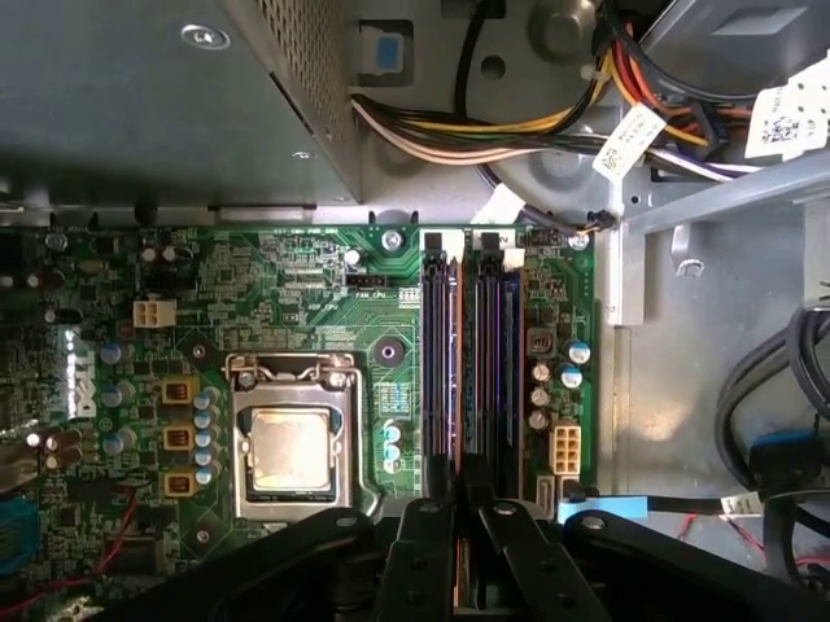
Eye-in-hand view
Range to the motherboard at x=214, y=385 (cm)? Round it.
20 centimetres.
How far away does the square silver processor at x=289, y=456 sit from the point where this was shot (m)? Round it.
About 0.20 metres.
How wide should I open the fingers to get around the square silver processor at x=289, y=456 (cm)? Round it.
It's about 3 centimetres across.
